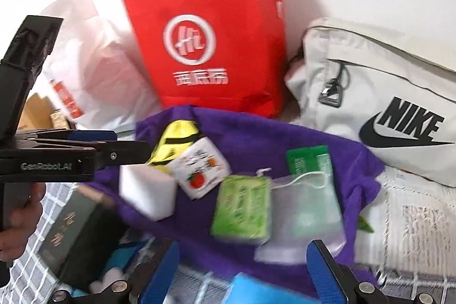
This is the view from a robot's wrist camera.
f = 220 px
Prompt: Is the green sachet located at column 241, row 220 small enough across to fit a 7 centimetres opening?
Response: yep

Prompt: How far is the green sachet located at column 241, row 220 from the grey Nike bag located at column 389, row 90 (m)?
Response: Close to 0.235 metres.

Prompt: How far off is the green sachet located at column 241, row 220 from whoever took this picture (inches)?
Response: Roughly 8.5 inches.

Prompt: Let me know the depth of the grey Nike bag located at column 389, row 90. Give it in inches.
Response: About 8.3 inches.

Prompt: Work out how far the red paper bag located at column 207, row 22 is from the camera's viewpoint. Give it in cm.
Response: Estimated at 23.7 centimetres.

